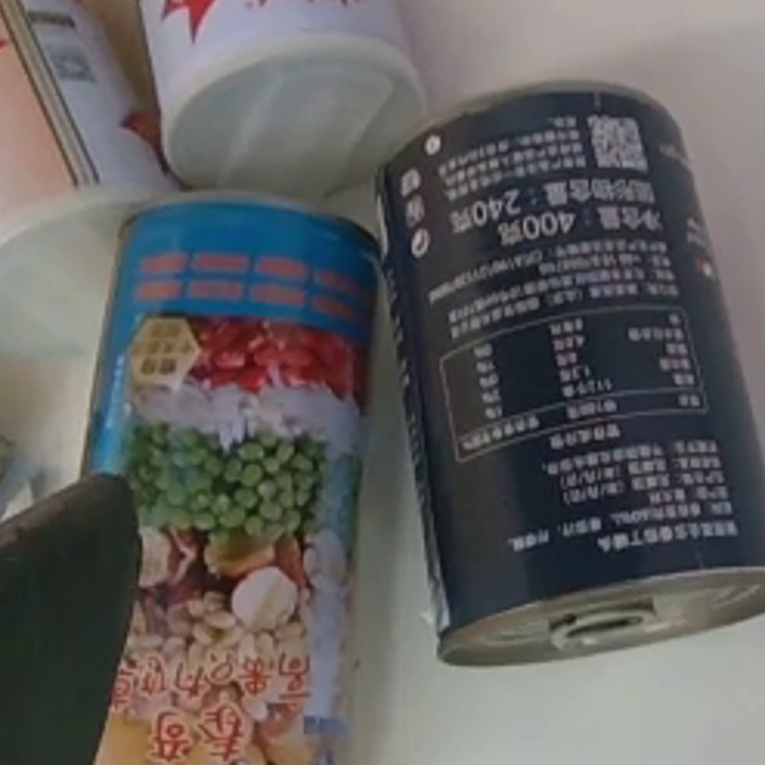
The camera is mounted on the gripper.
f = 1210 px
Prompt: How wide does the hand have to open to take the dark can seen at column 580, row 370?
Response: Roughly 67 millimeters.

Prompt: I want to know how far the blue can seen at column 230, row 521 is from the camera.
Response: The camera is 249 millimeters from the blue can seen at column 230, row 521.

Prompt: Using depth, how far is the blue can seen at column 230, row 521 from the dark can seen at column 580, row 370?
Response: About 80 millimeters, straight-line.

